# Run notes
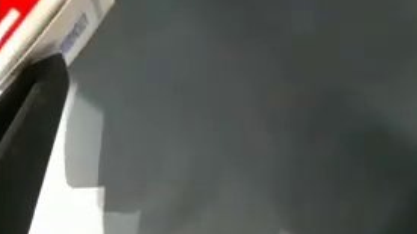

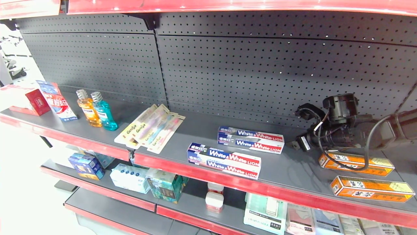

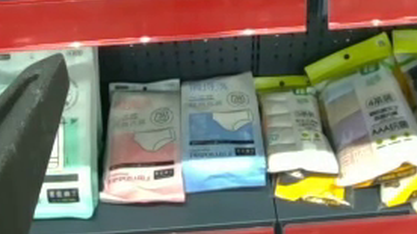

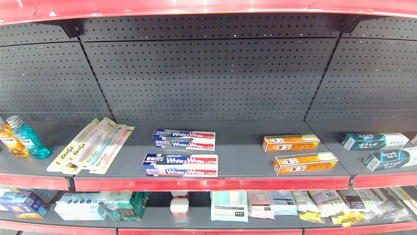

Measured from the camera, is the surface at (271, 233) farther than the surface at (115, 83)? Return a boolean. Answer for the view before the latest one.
False
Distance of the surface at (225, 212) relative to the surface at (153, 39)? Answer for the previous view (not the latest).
Around 0.385 metres.
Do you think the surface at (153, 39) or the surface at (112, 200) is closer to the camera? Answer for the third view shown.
The surface at (153, 39).
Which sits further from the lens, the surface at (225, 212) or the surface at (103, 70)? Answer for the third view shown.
The surface at (103, 70).
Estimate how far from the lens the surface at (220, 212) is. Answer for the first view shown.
Around 0.183 metres.
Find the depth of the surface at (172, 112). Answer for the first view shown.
Around 0.179 metres.
